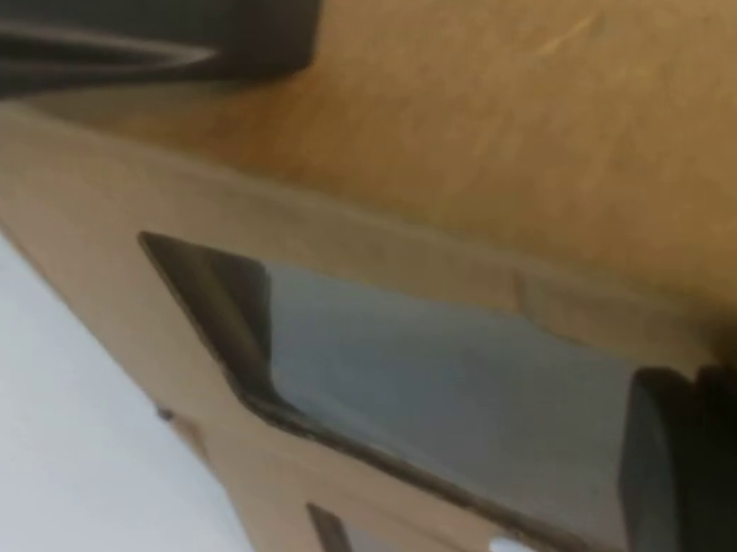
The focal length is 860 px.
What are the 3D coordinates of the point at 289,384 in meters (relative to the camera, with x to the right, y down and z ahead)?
(-0.020, 0.027, 0.213)

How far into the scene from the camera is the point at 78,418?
487mm

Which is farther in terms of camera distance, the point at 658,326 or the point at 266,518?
the point at 266,518

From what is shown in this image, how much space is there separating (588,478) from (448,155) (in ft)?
0.281

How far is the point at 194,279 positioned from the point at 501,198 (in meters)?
0.085

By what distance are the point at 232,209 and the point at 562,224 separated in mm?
56

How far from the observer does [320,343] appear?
191 millimetres

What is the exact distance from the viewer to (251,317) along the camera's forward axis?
19.6cm

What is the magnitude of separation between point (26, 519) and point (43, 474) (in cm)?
2.6

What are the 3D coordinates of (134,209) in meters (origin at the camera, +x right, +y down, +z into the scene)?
(-0.043, -0.012, 0.157)

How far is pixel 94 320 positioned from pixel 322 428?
66 millimetres

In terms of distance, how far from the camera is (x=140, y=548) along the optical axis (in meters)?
0.425

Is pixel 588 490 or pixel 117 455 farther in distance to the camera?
pixel 117 455

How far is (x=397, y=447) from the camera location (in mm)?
207

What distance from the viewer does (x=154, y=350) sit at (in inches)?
8.58

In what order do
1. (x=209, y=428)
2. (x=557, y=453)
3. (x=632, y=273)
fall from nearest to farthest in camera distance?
(x=632, y=273), (x=557, y=453), (x=209, y=428)

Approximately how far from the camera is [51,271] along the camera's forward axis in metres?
0.207

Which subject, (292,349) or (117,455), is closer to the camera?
(292,349)

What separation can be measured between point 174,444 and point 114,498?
0.130ft

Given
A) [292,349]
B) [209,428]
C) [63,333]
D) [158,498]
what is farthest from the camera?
[63,333]

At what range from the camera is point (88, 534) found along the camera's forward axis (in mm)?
437

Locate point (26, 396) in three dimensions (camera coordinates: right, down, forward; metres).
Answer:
(-0.201, 0.071, 0.507)

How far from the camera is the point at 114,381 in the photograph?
499 mm
